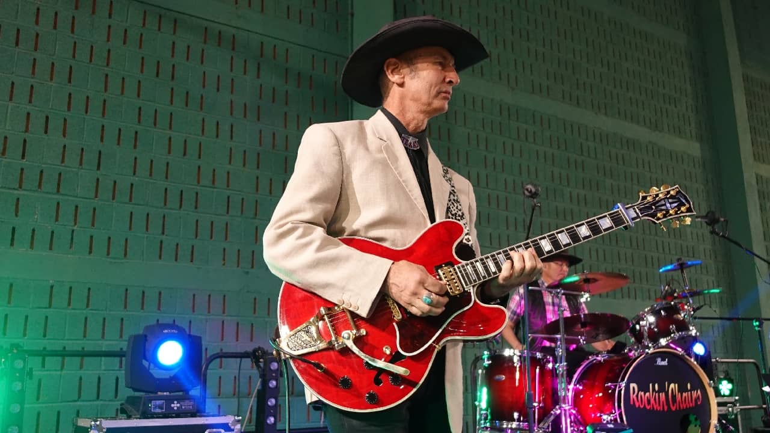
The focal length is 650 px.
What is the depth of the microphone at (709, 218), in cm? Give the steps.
Edge pixels: (695, 217), (726, 221)
Actual size across the view ≈ 26.7 cm
Size in the image = √((726 - 695)² + (221 - 217)²) = 31 px
Depth = focal length × actual size / size in the image = 650 × 26.7 / 31 = 559.8 cm
